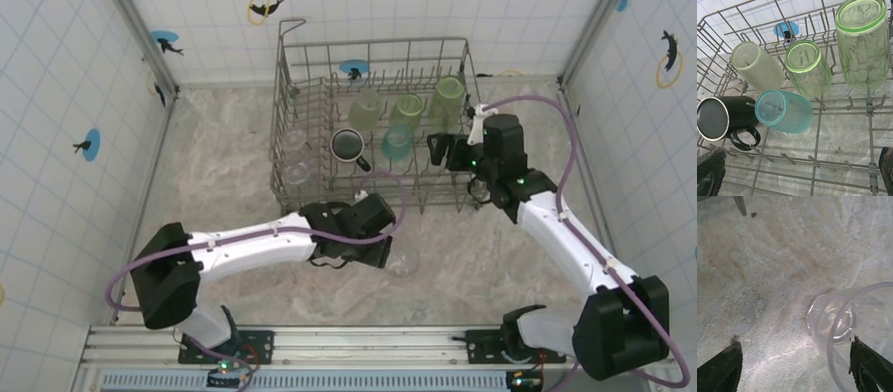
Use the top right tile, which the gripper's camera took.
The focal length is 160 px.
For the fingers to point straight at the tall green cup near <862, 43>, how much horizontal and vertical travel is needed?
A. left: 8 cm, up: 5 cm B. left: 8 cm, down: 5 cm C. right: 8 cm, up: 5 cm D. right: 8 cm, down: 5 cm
C. right: 8 cm, up: 5 cm
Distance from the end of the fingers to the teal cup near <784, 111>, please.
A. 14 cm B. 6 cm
A. 14 cm
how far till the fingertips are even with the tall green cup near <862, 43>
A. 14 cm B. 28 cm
A. 14 cm
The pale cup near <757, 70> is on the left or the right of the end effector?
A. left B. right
A. left
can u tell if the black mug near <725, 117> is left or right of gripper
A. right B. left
B. left
